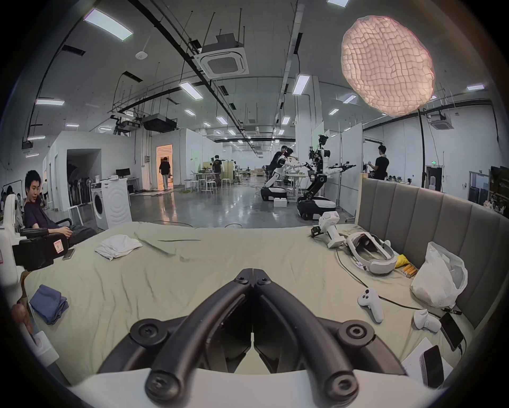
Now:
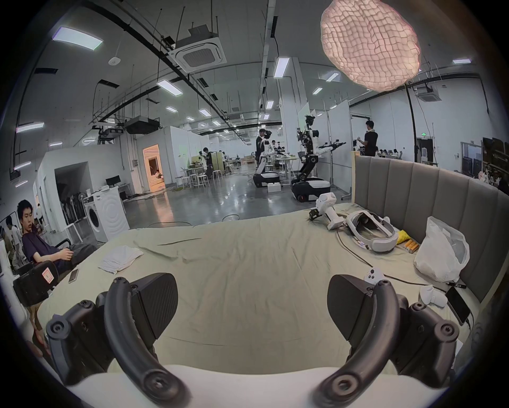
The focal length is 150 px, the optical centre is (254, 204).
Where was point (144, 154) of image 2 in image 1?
[157, 152]
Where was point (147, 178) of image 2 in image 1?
[156, 175]
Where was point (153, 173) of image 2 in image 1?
[163, 172]
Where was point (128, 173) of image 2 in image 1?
[139, 168]
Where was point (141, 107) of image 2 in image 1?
[161, 106]
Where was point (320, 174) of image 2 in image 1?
[327, 194]
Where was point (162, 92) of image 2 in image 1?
[183, 93]
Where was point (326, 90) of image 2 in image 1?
[342, 111]
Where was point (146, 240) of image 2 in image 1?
[147, 234]
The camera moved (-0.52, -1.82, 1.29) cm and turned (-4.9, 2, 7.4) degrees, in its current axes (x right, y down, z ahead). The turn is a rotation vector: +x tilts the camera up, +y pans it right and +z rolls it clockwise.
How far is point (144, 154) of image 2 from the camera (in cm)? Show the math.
In image 1: (157, 152)
Lens distortion: too large to triangulate
Estimated depth ≈ 589.0 cm
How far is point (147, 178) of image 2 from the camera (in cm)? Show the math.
In image 1: (156, 175)
Lens distortion: too large to triangulate
Estimated depth ≈ 609.8 cm
